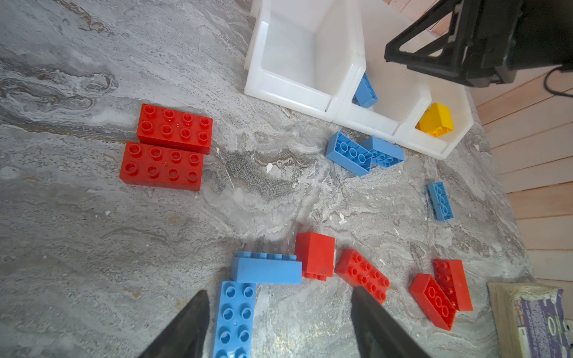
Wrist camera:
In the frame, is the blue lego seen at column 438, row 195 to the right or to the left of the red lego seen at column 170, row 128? right
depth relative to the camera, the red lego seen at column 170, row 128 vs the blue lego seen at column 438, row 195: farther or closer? closer
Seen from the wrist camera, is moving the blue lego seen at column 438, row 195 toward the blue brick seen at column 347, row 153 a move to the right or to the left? left
